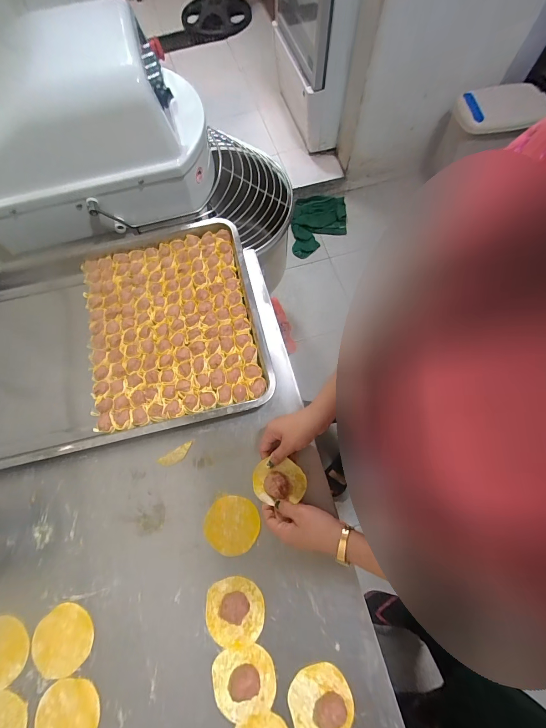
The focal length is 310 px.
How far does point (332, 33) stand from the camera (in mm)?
1110

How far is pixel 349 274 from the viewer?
1.55m

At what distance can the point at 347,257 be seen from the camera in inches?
61.76

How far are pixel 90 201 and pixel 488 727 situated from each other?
52.32 inches

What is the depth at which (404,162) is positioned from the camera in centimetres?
156.5

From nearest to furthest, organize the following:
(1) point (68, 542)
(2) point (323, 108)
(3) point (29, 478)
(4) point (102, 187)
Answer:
1. (1) point (68, 542)
2. (3) point (29, 478)
3. (4) point (102, 187)
4. (2) point (323, 108)

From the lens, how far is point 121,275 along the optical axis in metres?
0.59

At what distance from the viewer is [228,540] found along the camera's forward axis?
0.47 meters

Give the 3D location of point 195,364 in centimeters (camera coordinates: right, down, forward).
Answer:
(-13.6, 0.0, 53.8)

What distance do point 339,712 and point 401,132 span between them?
1.88 meters

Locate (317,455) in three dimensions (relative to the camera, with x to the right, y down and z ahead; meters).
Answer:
(0.071, 0.146, 0.507)

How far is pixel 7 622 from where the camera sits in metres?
0.44

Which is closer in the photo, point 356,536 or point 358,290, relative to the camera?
point 356,536

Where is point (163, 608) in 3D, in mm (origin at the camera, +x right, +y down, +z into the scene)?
(-158, 349, 446)

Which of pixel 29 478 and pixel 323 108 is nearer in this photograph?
pixel 29 478

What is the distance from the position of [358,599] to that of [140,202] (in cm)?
83.4

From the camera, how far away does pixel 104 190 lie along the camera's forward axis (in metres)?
0.63

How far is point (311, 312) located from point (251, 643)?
1.25 metres

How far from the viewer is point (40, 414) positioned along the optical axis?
0.74m

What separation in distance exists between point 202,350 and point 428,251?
1484mm

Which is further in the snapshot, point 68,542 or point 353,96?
point 353,96

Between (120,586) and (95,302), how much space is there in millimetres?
473

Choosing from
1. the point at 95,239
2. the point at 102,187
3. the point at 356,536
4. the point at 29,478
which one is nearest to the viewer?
the point at 356,536
